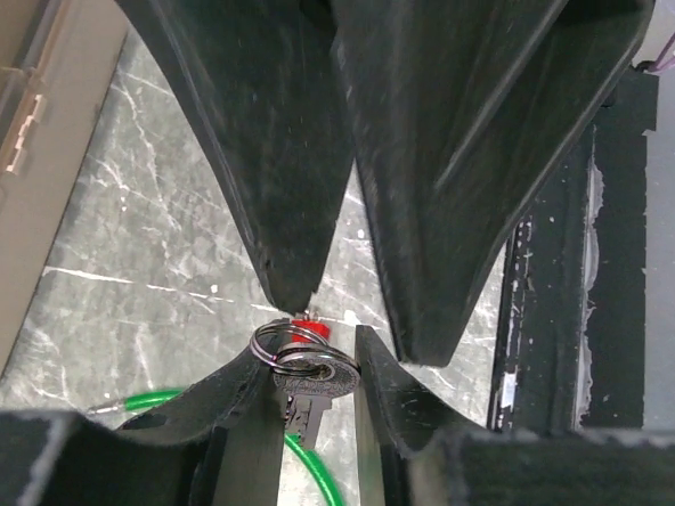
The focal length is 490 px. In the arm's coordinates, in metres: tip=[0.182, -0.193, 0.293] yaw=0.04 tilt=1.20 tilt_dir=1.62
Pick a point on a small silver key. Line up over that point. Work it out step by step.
Small silver key: pixel (315, 390)
Going straight down, the gripper lands at: (349, 400)
Gap right in the picture ≈ -0.001 m
Gap up in the picture ≈ -0.018 m (as if seen from straight overhead; perspective puts the point's pixel above the landing spot)
Picture right, in the arm's axes = (cos(yaw), sin(yaw)) = (cos(0.04), sin(0.04)) = (0.999, 0.040)
Picture up, in the arm's axes = (-sin(yaw), cos(yaw)) = (-0.040, 0.999)
Move = gap right × picture right + gap up × picture up = -0.001 × (0.999, 0.040) + (-0.018) × (-0.040, 0.999) = (0.000, -0.018) m
New position = tip + move = (0.182, -0.193) + (0.000, -0.018) = (0.182, -0.211) m
Length of the move = √(0.000² + (-0.018)²) = 0.018 m
Lined up already (within 0.02 m)? 0.018 < 0.02, so yes
